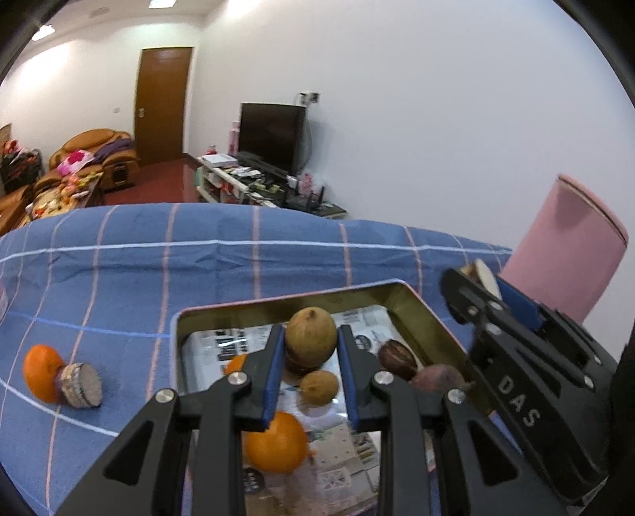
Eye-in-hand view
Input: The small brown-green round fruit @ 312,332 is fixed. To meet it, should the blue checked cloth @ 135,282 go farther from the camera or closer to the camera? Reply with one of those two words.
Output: closer
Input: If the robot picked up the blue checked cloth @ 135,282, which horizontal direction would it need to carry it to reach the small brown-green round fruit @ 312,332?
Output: right
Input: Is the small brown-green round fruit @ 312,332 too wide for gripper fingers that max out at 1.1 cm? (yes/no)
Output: yes
